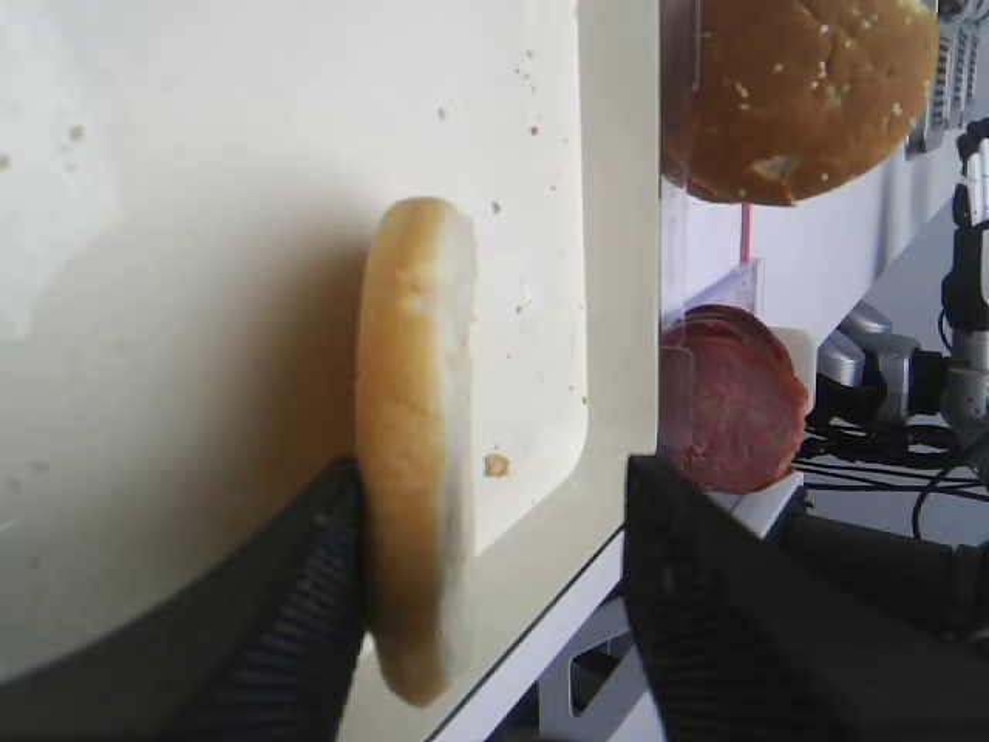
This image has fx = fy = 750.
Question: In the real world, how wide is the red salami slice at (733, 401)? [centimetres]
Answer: 4.9 centimetres

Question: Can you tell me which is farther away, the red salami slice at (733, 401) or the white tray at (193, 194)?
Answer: My answer is the red salami slice.

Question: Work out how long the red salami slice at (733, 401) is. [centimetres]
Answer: That's around 7.0 centimetres.

